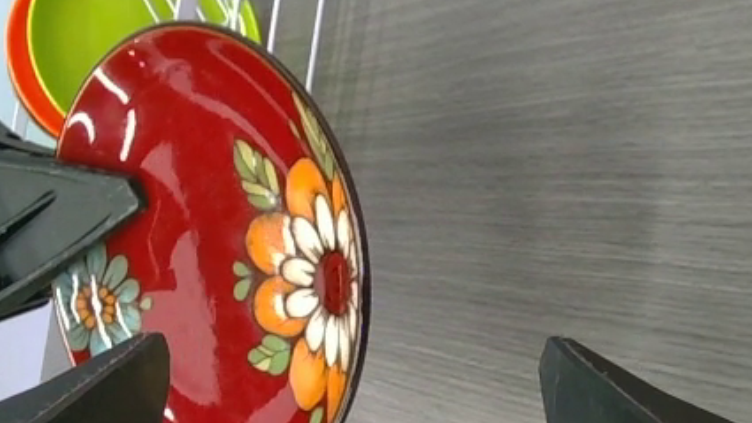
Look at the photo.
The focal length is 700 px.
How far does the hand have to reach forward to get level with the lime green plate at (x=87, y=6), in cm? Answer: 33.2
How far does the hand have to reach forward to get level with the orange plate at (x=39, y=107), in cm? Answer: 29.9
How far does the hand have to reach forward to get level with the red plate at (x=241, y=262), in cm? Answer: 5.8
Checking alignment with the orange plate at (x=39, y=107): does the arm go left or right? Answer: left
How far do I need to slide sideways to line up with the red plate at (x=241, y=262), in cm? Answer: left: 3.6
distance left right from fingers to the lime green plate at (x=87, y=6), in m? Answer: left: 0.177
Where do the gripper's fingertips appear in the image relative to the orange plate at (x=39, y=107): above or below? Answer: below
